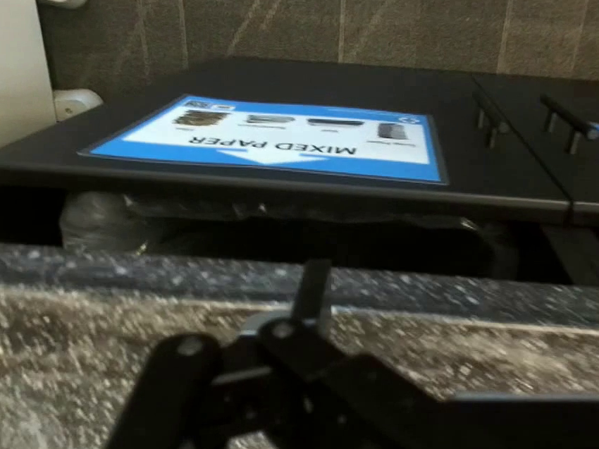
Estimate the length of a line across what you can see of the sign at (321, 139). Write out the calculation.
Real size ≈ 28.6 cm
Endpoints: (134, 125), (436, 148)
Size in the image = √((436 - 134)² + (148 - 125)²) = 303 px
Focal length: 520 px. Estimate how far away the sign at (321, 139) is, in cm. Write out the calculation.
Depth = focal length · real size / size in the image = 520 · 28.6 / 303 = 49.1 cm
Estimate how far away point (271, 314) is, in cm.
21.7
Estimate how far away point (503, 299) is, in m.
0.233
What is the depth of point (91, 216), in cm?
42.1
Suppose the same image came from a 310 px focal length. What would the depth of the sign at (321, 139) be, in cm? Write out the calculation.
Depth = focal length · real size / size in the image = 310 · 28.6 / 303 = 29.3 cm
